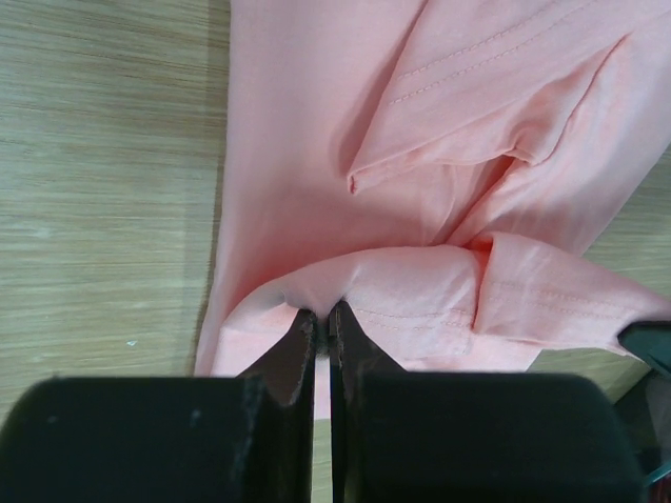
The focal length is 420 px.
Report the depth value at the point at (x=476, y=295). Give it in cm. Leave out the unit.
19
Tell me the distance between the camera and the point at (x=171, y=159). Give it in cm. Leave out the unit.
15
Next, the distance between the point at (x=171, y=159) and the point at (x=107, y=225). Give it in cm. Leave out the unit.
4
Give me the depth of the point at (x=107, y=225). Give it in cm. Leave out the unit.
16
So how far away from us is the point at (x=565, y=333) in this picture in cm? Leave out the unit.
20
Estimate the distance from the camera to the point at (x=308, y=222). Give it in cm. Leave out the unit.
18
The point at (x=565, y=333) is how far from the point at (x=476, y=295) in cm? Leave out the unit.
5
Camera-to-point at (x=591, y=193) range in cm? Leave out the unit.
21
